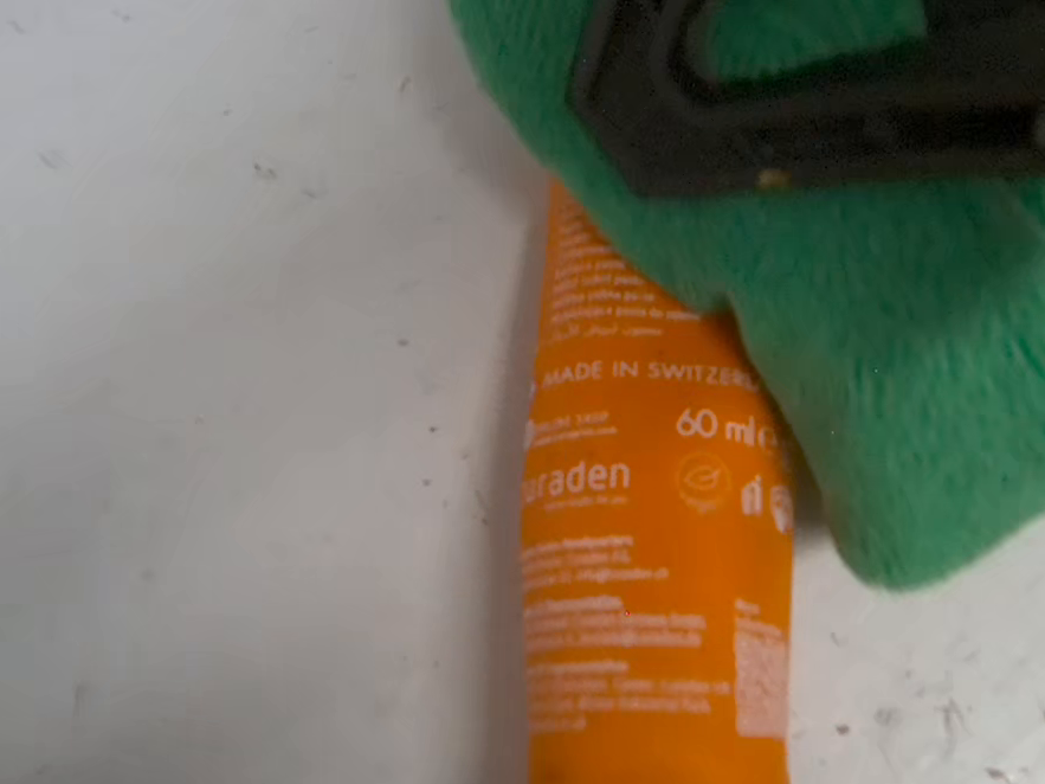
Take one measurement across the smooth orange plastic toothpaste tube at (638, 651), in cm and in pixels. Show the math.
Real size: about 3.1 cm
Opposite edges: (526, 651), (787, 651)
Apparent size = 787 - 526 = 261 px
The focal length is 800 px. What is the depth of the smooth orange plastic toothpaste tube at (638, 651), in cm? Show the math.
Distance = focal length * real size / apparent size = 800 * 3.1 / 261 = 9.5 cm
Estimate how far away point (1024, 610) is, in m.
0.11
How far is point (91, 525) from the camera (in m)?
0.10
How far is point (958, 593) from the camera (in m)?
0.11
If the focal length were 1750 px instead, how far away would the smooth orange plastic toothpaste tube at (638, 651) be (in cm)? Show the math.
Distance = focal length * real size / apparent size = 1750 * 3.1 / 261 = 20.8 cm
